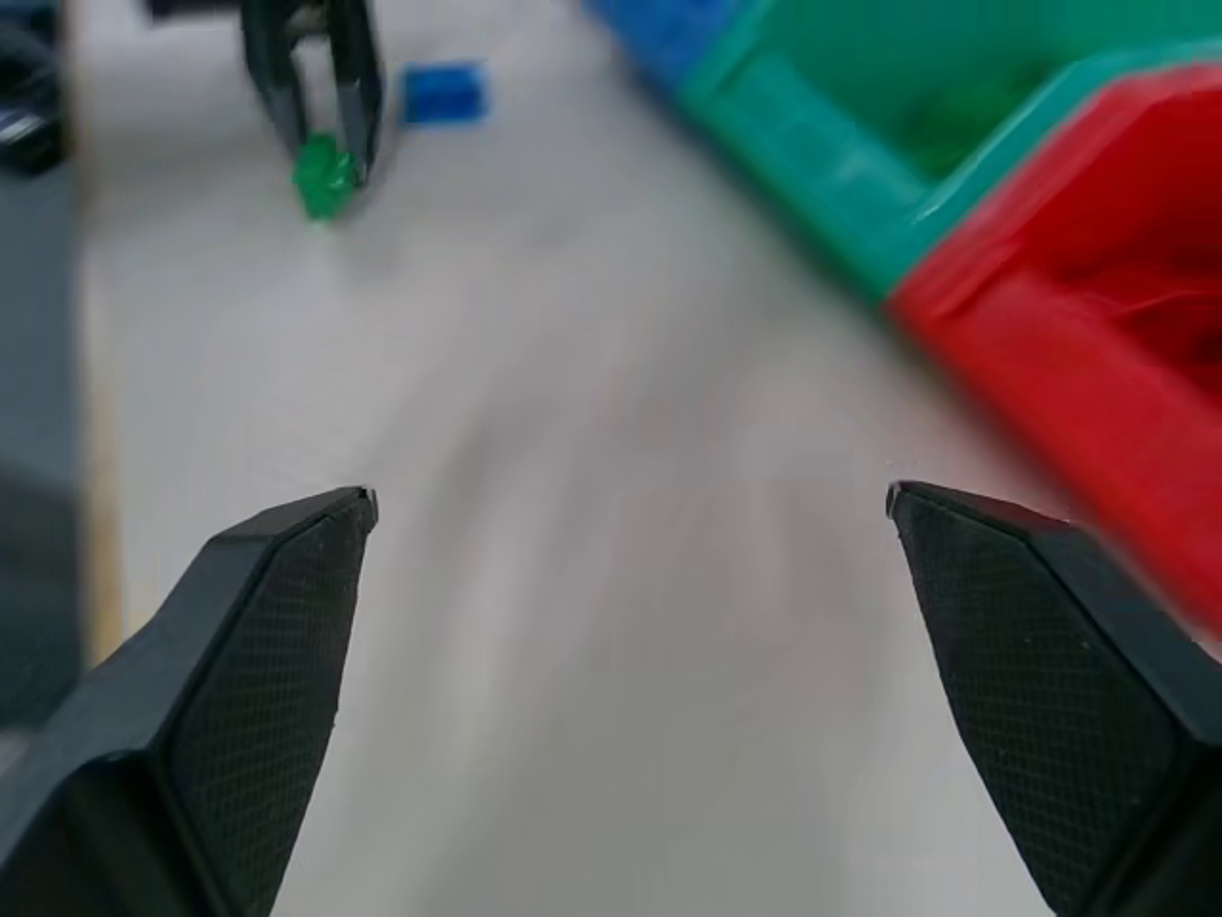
Which direction must the green block @ (325,172) be moved, horizontally, to be centred in the photograph?
A: left
B: right
B
In the wrist camera's frame, what's the left/right, up/down and forward/back translation from the green block @ (325,172) to the blue block @ (443,94)?
A: right: 30 millimeters, then down: 45 millimeters, then forward: 40 millimeters
B: left: 30 millimeters, then down: 45 millimeters, then forward: 40 millimeters
C: right: 30 millimeters, then up: 45 millimeters, then forward: 40 millimeters
D: left: 30 millimeters, then up: 45 millimeters, then forward: 40 millimeters
C
Is the blue block @ (443,94) too wide for gripper fingers that max out at 42 millimeters?
A: No
B: Yes
A
